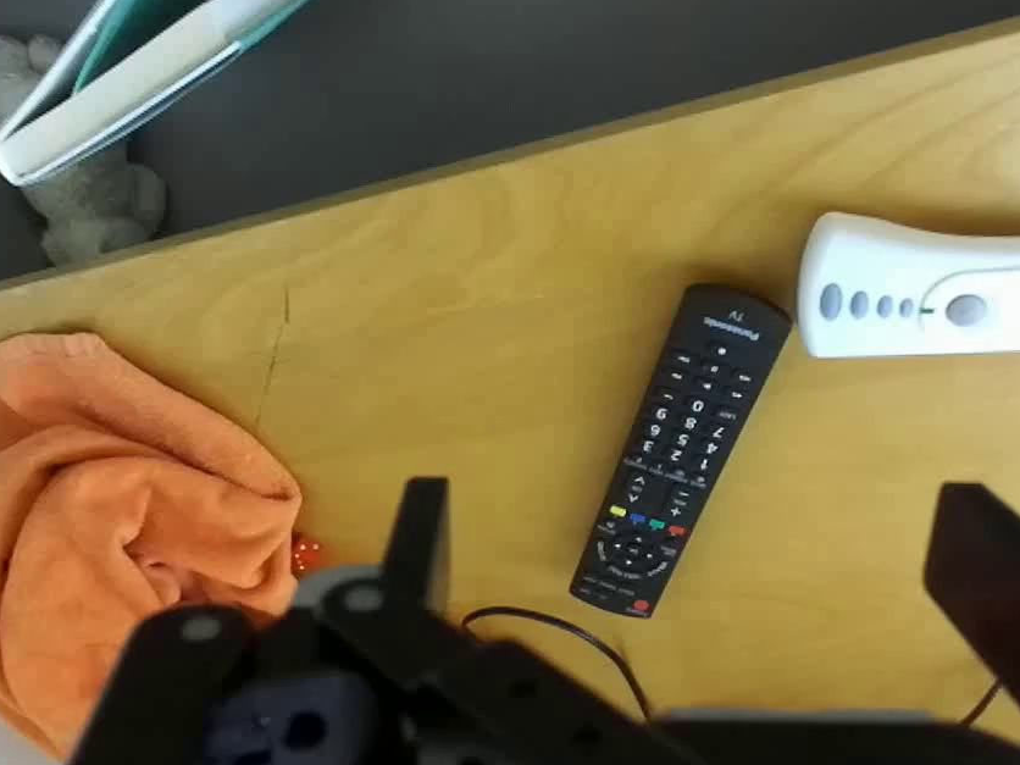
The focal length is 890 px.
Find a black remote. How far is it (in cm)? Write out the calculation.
Pixel: (680, 452)
Edge pixels: (631, 432), (721, 470)
Size in the image = √((721 - 631)² + (470 - 432)²) = 98 px
Physical size ≈ 4.8 cm
Depth = focal length · physical size / size in the image = 890 · 4.8 / 98 = 43.6 cm
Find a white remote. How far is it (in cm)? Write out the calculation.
Pixel: (973, 286)
Edge pixels: (975, 236), (975, 354)
Size in the image = 354 - 236 = 118 px
Physical size ≈ 4.8 cm
Depth = focal length · physical size / size in the image = 890 · 4.8 / 118 = 36.2 cm
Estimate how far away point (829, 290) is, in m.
0.37
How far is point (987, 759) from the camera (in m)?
0.09
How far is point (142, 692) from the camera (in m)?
0.10
